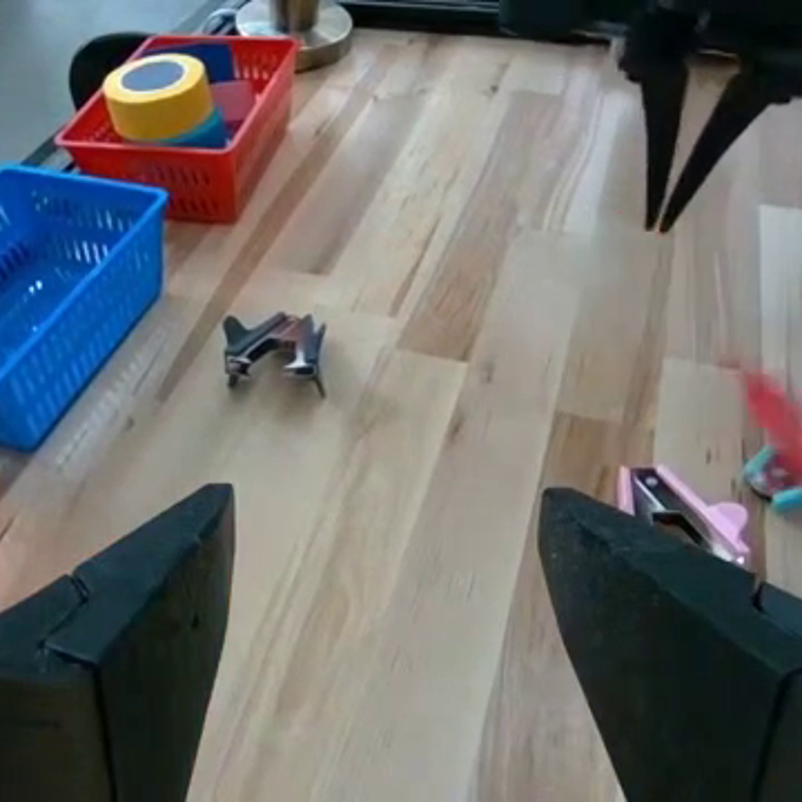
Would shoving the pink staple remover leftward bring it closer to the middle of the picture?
yes
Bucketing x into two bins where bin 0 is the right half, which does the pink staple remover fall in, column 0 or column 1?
column 0
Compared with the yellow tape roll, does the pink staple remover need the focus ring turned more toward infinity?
no
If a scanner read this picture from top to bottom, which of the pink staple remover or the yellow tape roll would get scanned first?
the yellow tape roll
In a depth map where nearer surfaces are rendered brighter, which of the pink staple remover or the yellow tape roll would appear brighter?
the pink staple remover
